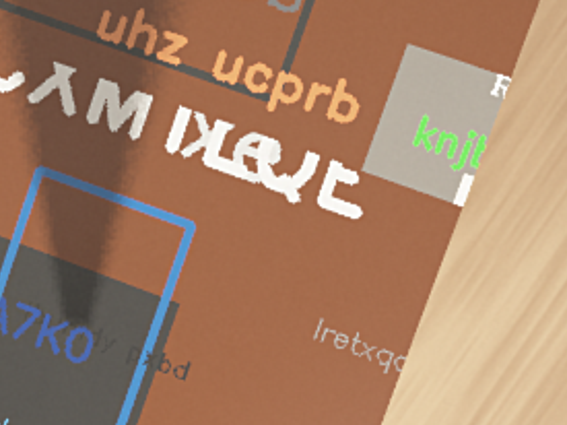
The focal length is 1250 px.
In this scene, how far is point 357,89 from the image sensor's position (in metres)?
0.197

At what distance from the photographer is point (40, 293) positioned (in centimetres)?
20.2

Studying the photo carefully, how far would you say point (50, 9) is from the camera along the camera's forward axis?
0.651ft

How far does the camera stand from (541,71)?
0.731 feet

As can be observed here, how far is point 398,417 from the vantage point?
0.228m

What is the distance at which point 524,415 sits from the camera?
22.7cm
